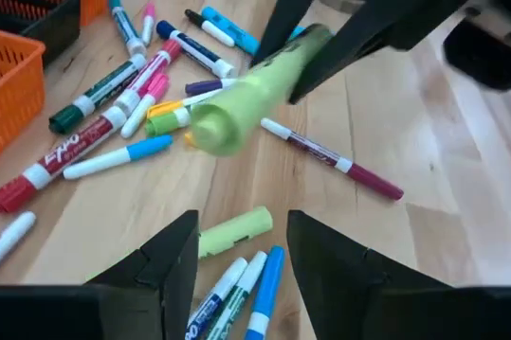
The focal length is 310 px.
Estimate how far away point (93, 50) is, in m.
0.339
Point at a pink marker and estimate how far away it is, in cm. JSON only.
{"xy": [159, 84], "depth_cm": 29.7}
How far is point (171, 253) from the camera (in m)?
0.073
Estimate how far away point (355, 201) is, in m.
0.253
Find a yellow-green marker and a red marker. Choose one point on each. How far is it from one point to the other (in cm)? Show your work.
Yellow-green marker: at (249, 224), depth ≈ 21.2 cm
Red marker: at (325, 155), depth ≈ 26.9 cm
Difference across the image ≈ 8.9 cm
Depth difference = 26.9 − 21.2 = 5.7 cm
Straight-line distance = √(difference across the image² + depth difference²) = √(8.9² + 5.7²) = 10.6 cm
